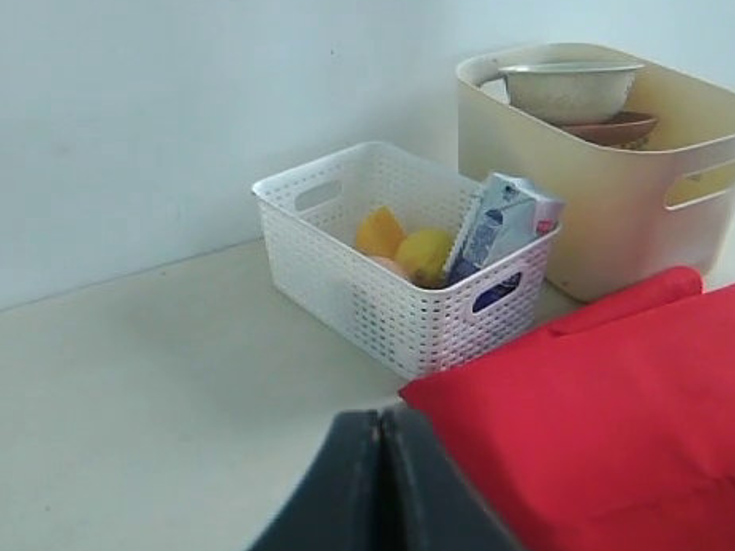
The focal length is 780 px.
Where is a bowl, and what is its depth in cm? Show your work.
Pixel: (563, 91)
Endpoints: (508, 92), (629, 92)
Apparent size = 629 - 508 = 121 px
True size: about 10.5 cm
Depth = focal length * true size / apparent size = 780 * 10.5 / 121 = 67.7 cm
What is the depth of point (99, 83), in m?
0.59
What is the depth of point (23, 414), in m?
0.54
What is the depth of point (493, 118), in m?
0.66
